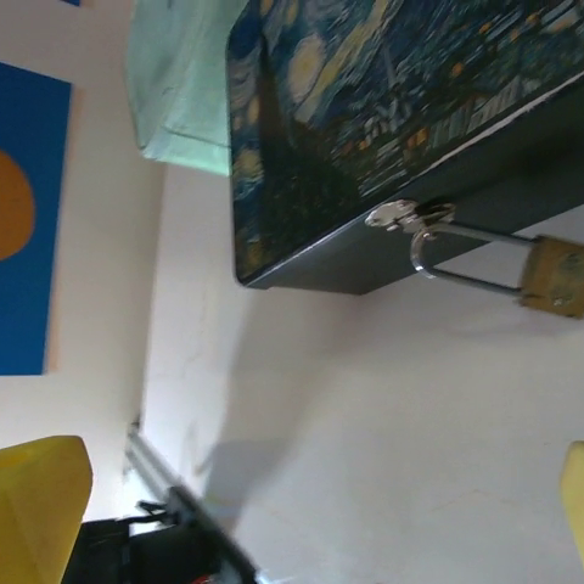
The gripper should point straight at the starry-night tin at pixel (420, 85). How far must it move in each in-plane direction in inches?
1.3 in to the right, 2.4 in up

How far is the padlock at pixel (563, 275) from my fingertips in inches?
5.4 in

Quick check: fingertips to the starry-night tin at pixel (420, 85), along the approach axis, how far in inches?
4.3 in

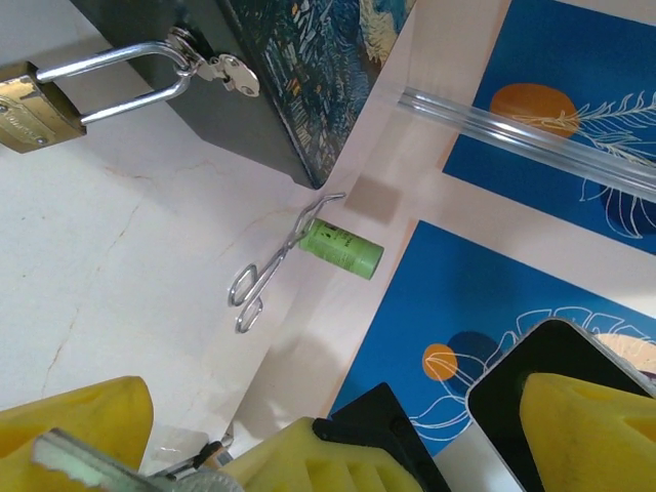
The gripper should point straight at the starry-night tin at pixel (296, 62). How far must it move in each in-plane direction in inches?
0.6 in to the left, 2.7 in up

How far is the silver hasp at pixel (221, 70) from my fingertips in inches?
4.4 in

Quick check: fingertips to the starry-night tin at pixel (296, 62), along the approach axis, how far in inches?
4.0 in

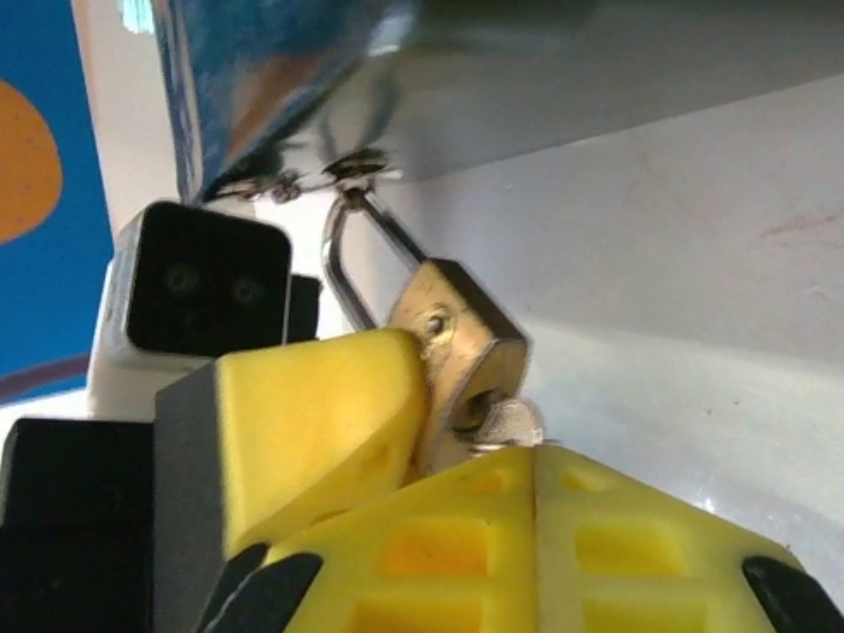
The gripper should point straight at the padlock at pixel (462, 331). How far must it move in each in-plane direction in inches?
0.4 in to the left, 0.5 in up

How far is the key at pixel (504, 424) from my fingertips in inches?
0.6 in

Quick check: fingertips to the padlock at pixel (462, 331), along the approach axis, how far in inches?
0.8 in

